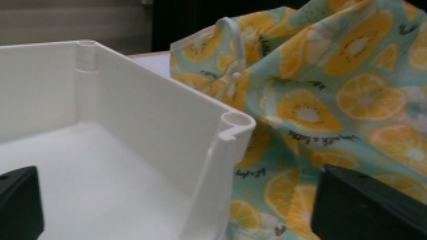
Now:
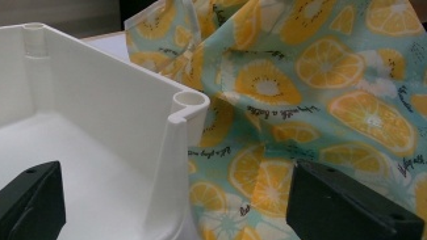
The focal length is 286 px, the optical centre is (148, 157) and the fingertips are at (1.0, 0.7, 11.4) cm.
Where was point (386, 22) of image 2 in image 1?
out of view
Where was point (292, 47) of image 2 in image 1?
[333, 79]
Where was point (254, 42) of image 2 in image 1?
[298, 72]
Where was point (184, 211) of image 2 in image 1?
[224, 225]
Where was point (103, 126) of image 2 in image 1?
[143, 140]
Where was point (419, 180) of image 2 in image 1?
out of view
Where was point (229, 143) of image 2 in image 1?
[264, 165]
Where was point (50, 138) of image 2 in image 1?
[88, 147]
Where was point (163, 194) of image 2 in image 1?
[204, 207]
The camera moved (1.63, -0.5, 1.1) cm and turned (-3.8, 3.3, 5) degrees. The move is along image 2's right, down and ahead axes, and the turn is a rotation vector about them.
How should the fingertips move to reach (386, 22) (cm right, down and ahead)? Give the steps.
In image 1: out of view, so can't triangulate
Depth: about 20.6 cm
Right of the camera: about 17.3 cm
Down from the camera: about -9.8 cm
Offset = (right, down, depth) - fingertips = (17.3, -9.8, 20.6) - (1.0, 0.7, 11.4) = (16.3, -10.5, 9.2) cm
Would the fingertips close on that exact spot? no
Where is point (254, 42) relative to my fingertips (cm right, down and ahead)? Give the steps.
In image 1: (298, 72)
Lens distortion: small
Corrected for the turn = (298, 72) rotated by (3.8, -3.3, -5) degrees = (272, 41)
Parallax in x = 272 - 254 = 18 px
Pixels from centre = 272 - 148 = 124 px
Depth = (focal length * move right - pixels from centre * move ahead) / parallax = (286 * 1.63 - 124 * 1.1) / 18 = (466.18 - 136.4) / 18 = 329.78 / 18 = 18.3 cm
Right of the camera = (x - centre x) * depth / focal length = (254 - 148) * 18.3 / 286 = 6.8 cm
Down from the camera = (y - centre y) * depth / focal length = (42 - 157) * 18.3 / 286 = -7.4 cm
Offset = (right, down, depth) - fingertips = (6.8, -7.4, 18.3) - (1.0, 0.7, 11.4) = (5.8, -8.1, 6.9) cm
Would the fingertips close on that exact spot? no
